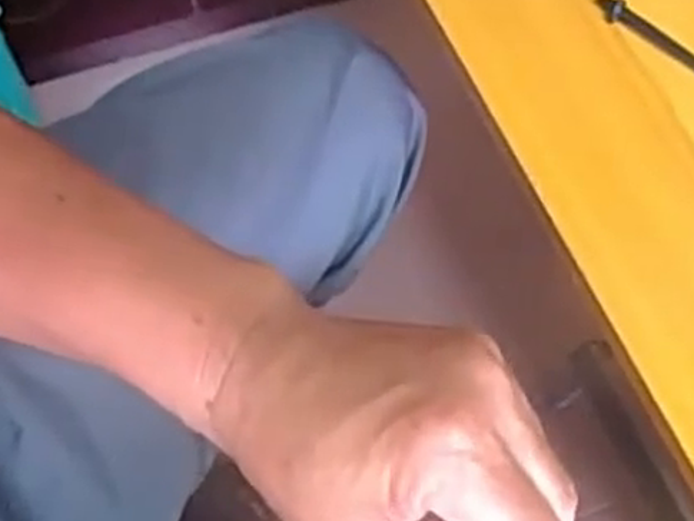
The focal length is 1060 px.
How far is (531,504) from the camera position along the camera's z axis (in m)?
0.310

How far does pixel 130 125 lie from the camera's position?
555 millimetres

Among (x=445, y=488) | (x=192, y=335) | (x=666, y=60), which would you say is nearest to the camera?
(x=445, y=488)

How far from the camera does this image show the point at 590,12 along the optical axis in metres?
0.487

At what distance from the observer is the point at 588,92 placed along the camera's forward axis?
478 millimetres

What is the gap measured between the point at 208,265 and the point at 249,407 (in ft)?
0.178

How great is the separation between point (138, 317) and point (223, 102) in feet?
0.758

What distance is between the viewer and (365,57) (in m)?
0.573

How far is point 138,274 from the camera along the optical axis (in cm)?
35.0

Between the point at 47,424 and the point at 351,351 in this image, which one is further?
the point at 47,424

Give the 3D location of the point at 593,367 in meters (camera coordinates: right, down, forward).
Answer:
(0.199, 0.086, 0.845)

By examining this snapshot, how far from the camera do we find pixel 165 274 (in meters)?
0.354

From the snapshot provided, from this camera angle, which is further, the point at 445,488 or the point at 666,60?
the point at 666,60

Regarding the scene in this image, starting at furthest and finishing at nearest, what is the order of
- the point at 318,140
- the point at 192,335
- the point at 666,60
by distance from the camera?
1. the point at 318,140
2. the point at 666,60
3. the point at 192,335

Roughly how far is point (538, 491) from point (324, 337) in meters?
0.082

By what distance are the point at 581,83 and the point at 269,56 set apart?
0.174 metres

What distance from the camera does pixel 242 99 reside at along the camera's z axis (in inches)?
21.79

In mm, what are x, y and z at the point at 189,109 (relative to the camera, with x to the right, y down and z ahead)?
(-81, -78, 555)

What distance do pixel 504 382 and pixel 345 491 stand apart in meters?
0.057

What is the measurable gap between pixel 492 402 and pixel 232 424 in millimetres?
84

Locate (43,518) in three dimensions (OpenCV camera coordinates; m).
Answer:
(-0.135, 0.116, 0.489)

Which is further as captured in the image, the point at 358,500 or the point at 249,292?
the point at 249,292

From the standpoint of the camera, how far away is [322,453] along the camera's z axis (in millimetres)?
317
